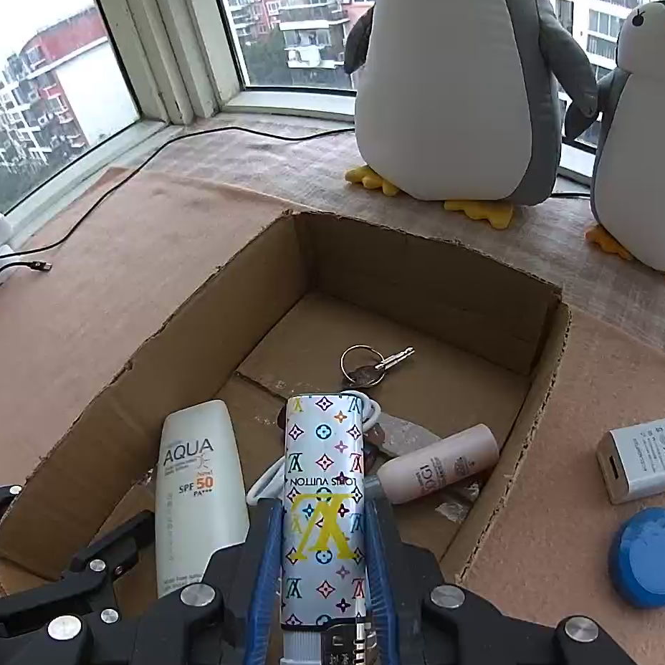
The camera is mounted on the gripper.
### To place the open cardboard box at (435, 273) at the horizontal centre of the image, should we move it left or right?
left

### If the robot picked up the open cardboard box at (435, 273), which way would it have to carry it in the image to reach the small pink bottle, down or up?
down

### To get the blue round lid over to the open cardboard box at (435, 273), would it have to go right or left in the image?
left

### Along the camera's axes, how far is it from the white charger at (646, 459) to the small pink bottle at (438, 470) in each of left/right, up/down and forward/back? A rough figure will do.
left by 106 mm, then down by 1 mm, then forward by 13 mm

### I need the image direction: is the blue round lid up or down from the open cardboard box at (435, 273) in this shot?
down

